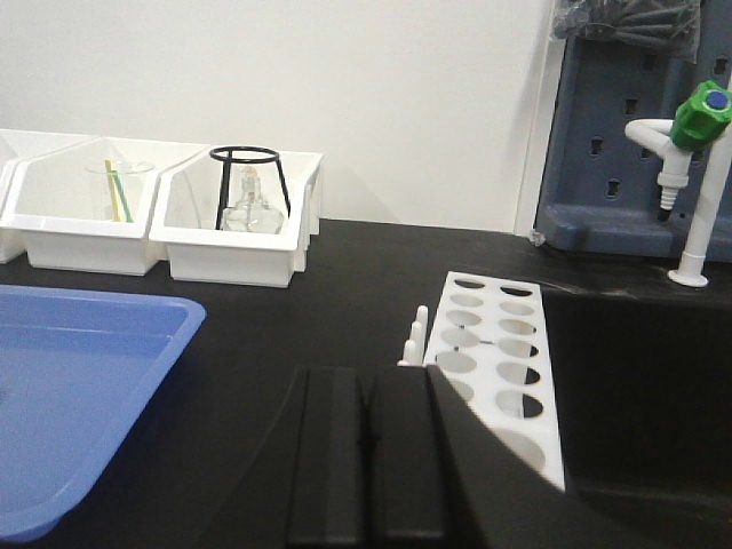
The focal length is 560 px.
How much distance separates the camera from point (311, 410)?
0.10 metres

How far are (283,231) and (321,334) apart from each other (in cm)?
20.6

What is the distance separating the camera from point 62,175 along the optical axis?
2.200 feet

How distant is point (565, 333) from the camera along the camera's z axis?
57.4cm

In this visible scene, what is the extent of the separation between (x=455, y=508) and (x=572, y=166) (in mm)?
781

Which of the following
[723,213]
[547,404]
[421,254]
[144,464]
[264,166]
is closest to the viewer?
[547,404]

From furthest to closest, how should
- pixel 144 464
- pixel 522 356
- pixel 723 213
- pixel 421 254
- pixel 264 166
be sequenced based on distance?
pixel 723 213 → pixel 421 254 → pixel 264 166 → pixel 144 464 → pixel 522 356

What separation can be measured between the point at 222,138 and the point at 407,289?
39.2 centimetres

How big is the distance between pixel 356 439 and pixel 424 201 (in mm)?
774

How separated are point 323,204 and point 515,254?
294mm

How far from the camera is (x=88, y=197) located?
71.9cm

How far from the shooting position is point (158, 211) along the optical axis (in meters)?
0.59

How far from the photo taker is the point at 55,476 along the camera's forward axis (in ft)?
1.11

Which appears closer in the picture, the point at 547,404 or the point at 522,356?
the point at 547,404

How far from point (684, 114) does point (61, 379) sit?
542 mm

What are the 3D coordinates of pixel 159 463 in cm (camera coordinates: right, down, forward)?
(-12.9, 12.9, 35.8)

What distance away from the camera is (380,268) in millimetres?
688

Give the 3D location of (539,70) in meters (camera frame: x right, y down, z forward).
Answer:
(0.236, -0.258, 0.774)

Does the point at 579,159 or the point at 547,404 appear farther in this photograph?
the point at 579,159

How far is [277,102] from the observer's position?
0.81m

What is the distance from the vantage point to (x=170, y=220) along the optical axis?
601 millimetres

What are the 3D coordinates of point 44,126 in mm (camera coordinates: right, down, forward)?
(-479, -198, 847)

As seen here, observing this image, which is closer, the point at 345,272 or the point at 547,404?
the point at 547,404
